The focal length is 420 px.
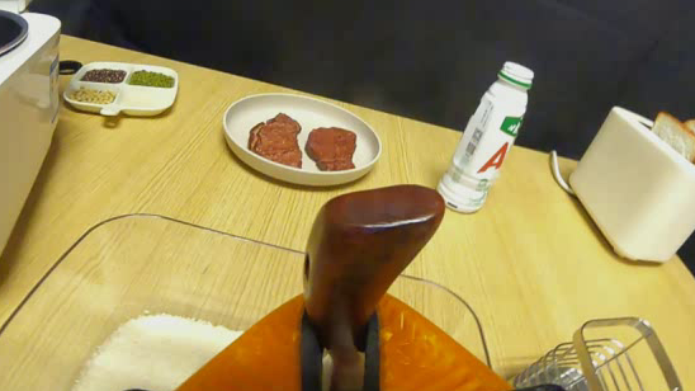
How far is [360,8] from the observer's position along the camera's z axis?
24.86 inches

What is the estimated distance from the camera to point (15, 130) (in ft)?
0.757

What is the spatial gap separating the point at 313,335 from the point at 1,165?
26.2 cm

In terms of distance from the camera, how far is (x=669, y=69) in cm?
63.3

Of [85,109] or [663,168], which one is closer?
[663,168]

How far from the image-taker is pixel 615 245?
455mm

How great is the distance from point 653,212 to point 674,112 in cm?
52.2

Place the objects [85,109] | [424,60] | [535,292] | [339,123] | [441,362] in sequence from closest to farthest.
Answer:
[441,362] → [535,292] → [85,109] → [339,123] → [424,60]

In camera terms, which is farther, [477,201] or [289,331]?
[477,201]

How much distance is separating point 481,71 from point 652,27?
0.402 m

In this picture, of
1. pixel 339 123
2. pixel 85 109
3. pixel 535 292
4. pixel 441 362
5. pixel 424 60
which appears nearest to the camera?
pixel 441 362

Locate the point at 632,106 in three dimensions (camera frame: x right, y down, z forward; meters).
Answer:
(0.619, -0.184, 0.702)

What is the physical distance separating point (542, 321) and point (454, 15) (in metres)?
0.568

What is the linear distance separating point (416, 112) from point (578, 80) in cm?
34.2

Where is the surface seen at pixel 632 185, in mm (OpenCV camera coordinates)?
(374, 6, 443)

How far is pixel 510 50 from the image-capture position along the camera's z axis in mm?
657

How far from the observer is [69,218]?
31.9cm

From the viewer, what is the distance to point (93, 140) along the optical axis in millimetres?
432

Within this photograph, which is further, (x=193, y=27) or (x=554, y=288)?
(x=193, y=27)

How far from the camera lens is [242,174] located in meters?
0.458

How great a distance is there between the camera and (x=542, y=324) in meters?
0.345

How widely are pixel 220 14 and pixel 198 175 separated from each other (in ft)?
1.371

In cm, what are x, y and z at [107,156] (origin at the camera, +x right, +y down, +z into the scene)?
(-28.1, -3.9, 41.5)
